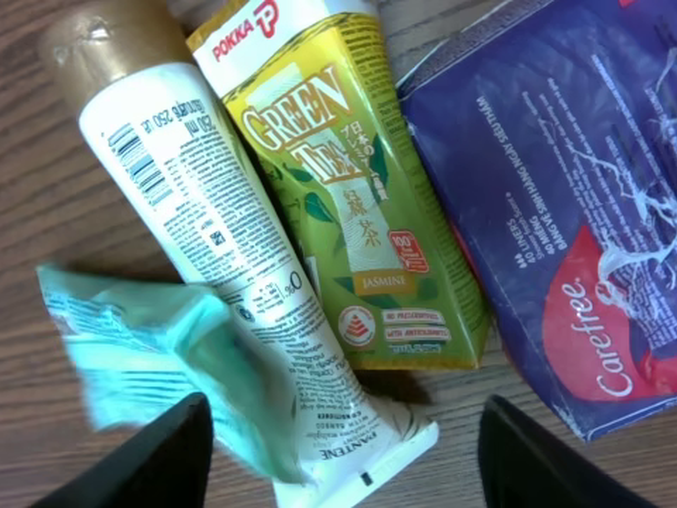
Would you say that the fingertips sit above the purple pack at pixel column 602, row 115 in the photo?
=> No.
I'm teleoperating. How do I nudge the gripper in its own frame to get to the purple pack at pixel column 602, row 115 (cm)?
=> 6.8cm right, then 5.4cm up, then 5.3cm forward.
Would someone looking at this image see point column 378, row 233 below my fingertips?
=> No.
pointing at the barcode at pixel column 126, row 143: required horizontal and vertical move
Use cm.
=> 7.0cm left, then 4.2cm up.
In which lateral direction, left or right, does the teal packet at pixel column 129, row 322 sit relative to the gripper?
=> Left.
